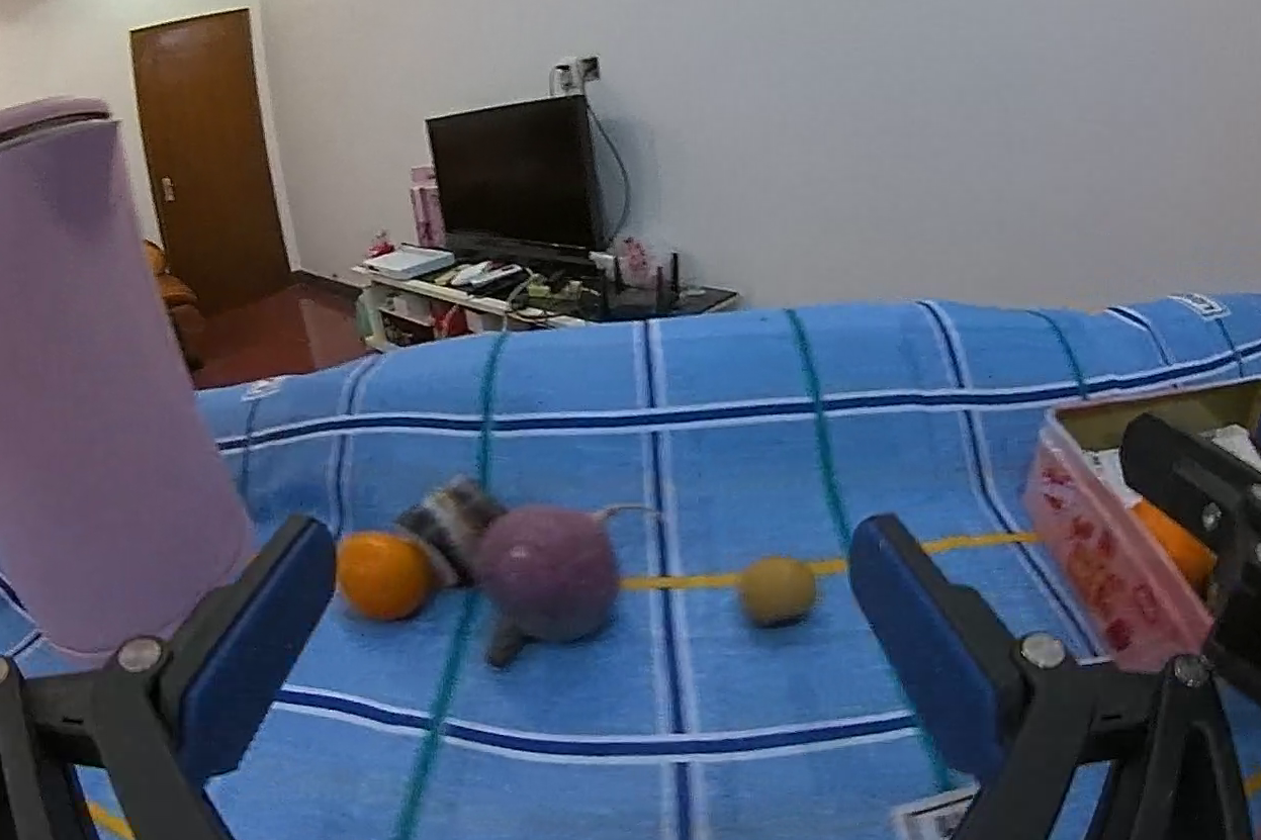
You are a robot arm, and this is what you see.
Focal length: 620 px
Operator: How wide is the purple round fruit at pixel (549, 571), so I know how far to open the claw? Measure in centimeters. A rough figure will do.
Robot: 5cm.
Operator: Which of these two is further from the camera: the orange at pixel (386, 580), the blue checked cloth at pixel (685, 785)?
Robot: The orange.
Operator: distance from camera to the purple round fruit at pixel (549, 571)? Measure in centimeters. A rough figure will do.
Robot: 19cm.
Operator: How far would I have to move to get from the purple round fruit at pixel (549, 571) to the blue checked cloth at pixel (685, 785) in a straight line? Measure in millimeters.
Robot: 82mm.
